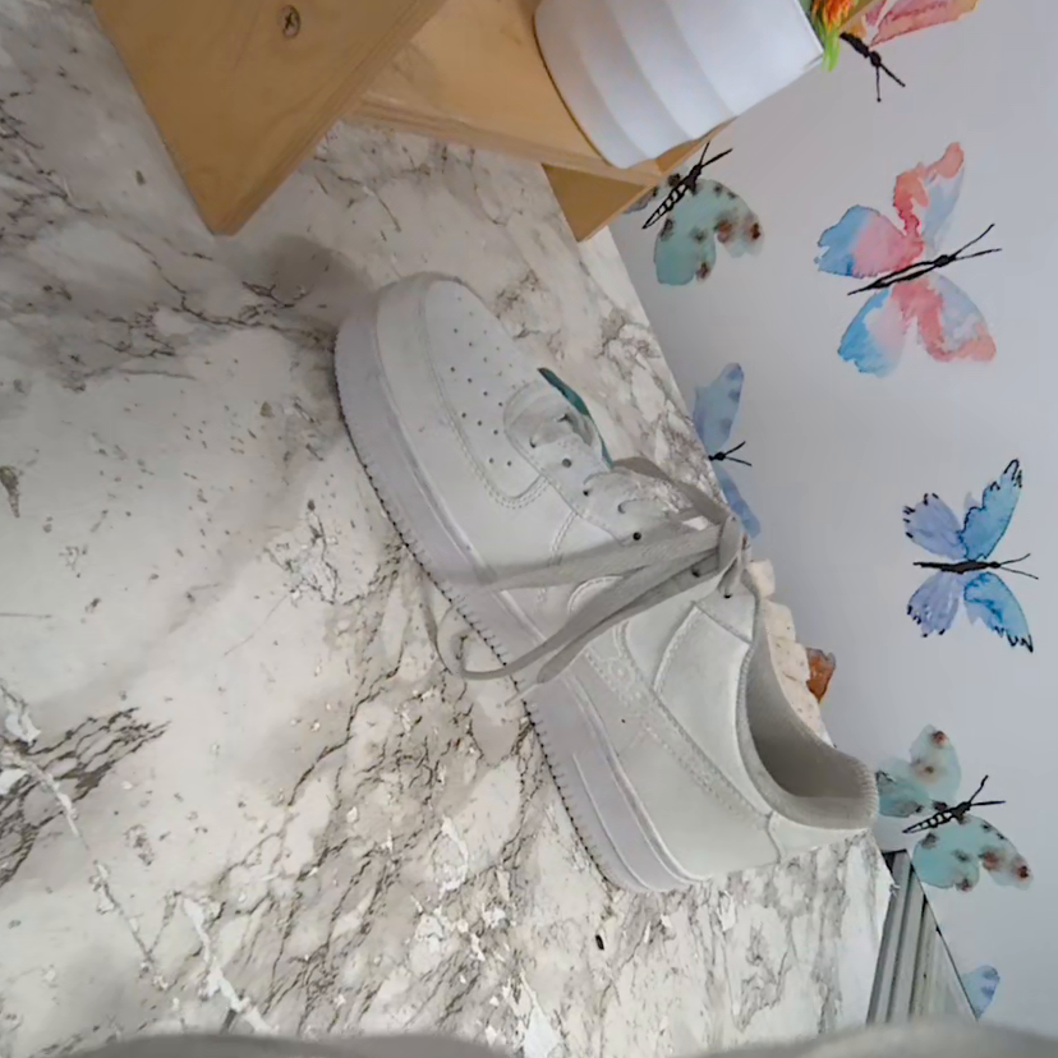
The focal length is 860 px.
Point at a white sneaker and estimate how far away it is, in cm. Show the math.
Pixel: (585, 557)
Endpoints: (421, 276), (767, 862)
Span in pixels = √((767 − 421)² + (862 − 276)²) = 681 px
Actual span ≈ 26.4 cm
Distance = focal length × actual span / span in pixels = 860 × 26.4 / 681 = 33.3 cm
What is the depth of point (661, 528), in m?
0.34
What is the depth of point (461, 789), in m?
0.34
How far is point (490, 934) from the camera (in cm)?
32.9
